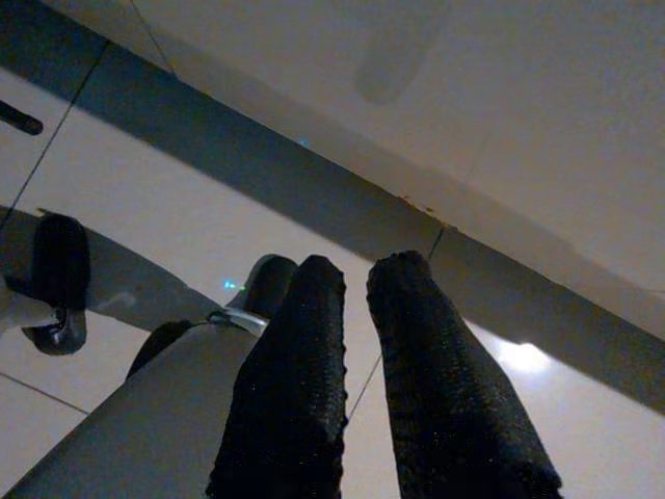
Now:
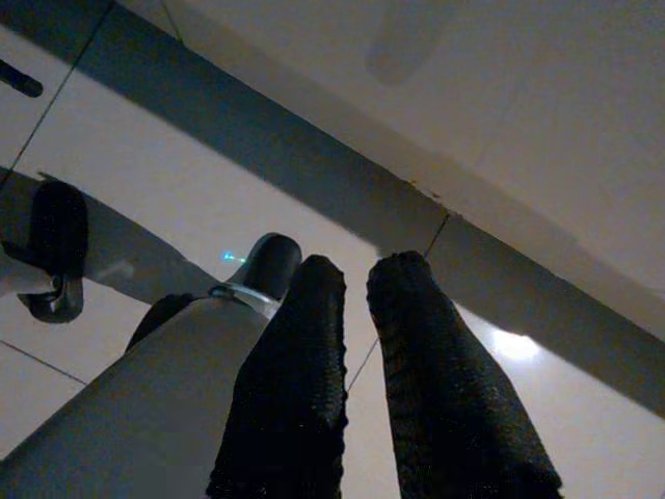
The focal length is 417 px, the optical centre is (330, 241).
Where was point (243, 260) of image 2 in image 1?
[242, 285]
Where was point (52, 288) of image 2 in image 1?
[55, 320]
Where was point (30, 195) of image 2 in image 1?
[31, 232]
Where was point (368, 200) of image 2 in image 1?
[364, 218]
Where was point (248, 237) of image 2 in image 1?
[247, 261]
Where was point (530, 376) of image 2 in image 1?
[537, 385]
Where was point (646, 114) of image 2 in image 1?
[622, 119]
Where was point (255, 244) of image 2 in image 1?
[253, 267]
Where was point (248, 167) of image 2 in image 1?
[245, 192]
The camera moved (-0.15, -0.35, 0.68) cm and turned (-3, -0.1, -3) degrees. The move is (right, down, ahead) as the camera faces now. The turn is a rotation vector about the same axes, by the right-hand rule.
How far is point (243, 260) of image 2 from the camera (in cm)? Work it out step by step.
Same point in image 1: (242, 285)
Lens distortion: small
With the camera's turn undone = (242, 285) rotated by (3, 0.1, 3) degrees = (241, 258)
Disparity in x = 241 - 243 = -2 px, too small to triangulate
Depth by eye ~ 60.9 cm
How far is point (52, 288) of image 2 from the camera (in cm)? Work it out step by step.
Same point in image 1: (55, 320)
Lens distortion: small
With the camera's turn undone = (55, 320) rotated by (3, 0.1, 3) degrees = (55, 283)
Disparity in y = 283 - 288 = -5 px, too small to triangulate
Depth by eye ~ 54.9 cm
